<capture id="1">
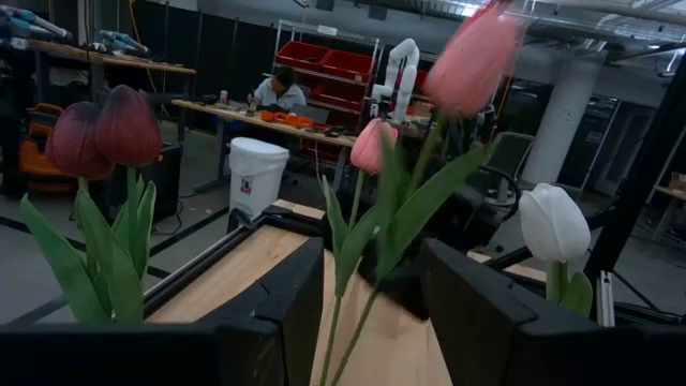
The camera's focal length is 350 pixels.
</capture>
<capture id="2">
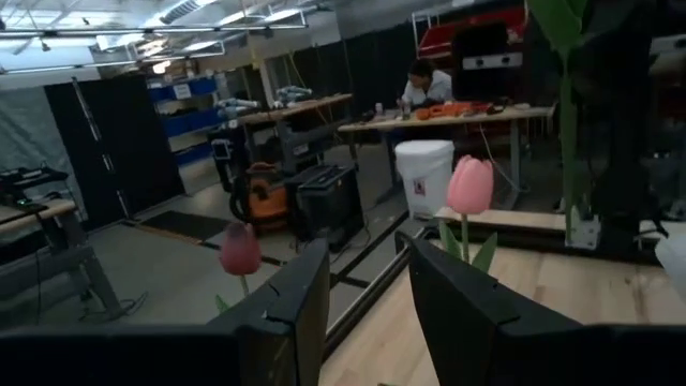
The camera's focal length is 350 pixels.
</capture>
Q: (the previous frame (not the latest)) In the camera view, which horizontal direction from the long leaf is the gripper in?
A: right
